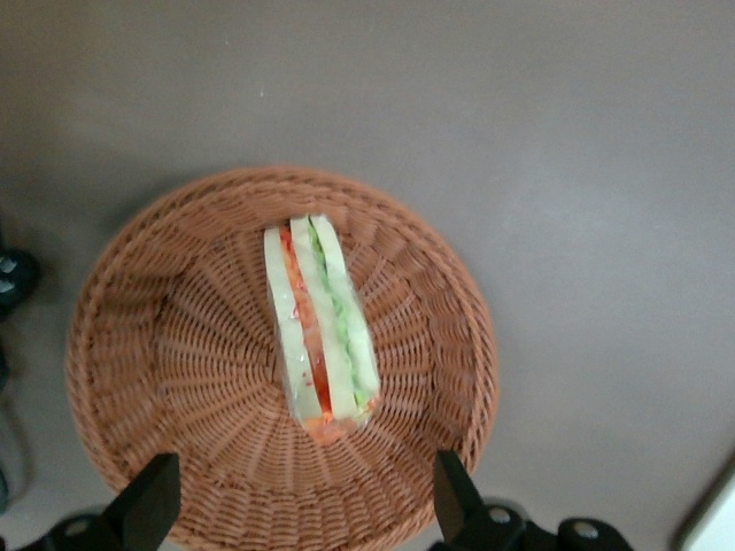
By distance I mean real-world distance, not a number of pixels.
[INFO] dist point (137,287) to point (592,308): 341 mm.
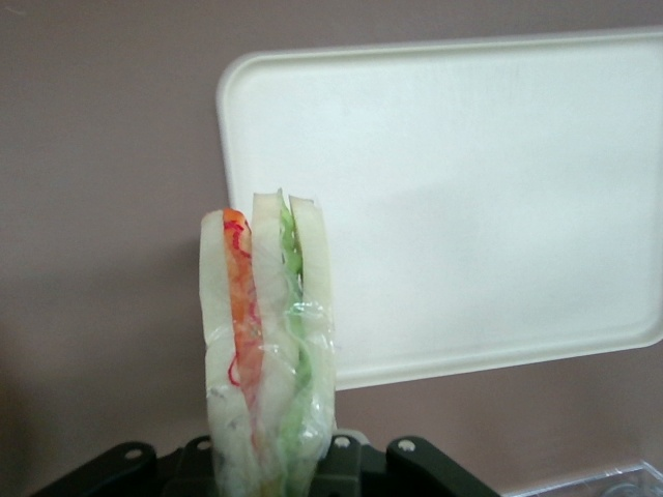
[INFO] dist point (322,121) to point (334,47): 57 mm.
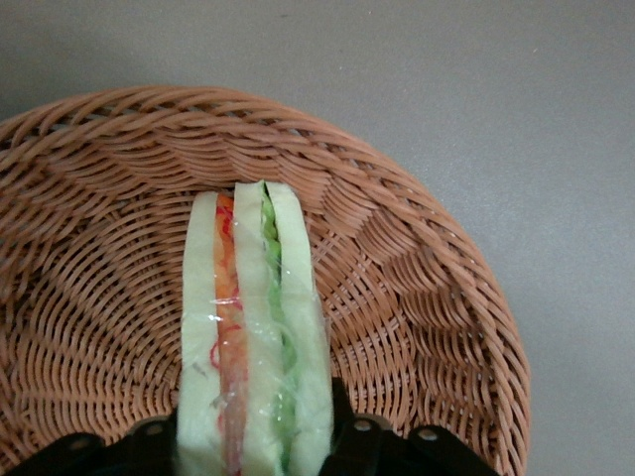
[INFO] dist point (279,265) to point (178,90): 76 mm.
